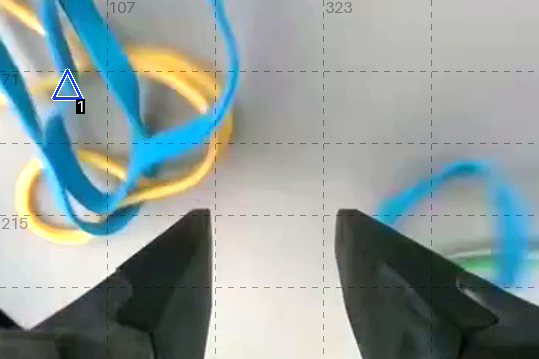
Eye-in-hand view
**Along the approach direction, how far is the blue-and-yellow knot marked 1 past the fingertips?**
0.008 meters

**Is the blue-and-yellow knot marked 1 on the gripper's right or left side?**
Left

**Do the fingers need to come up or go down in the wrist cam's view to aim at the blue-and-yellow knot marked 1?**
Up

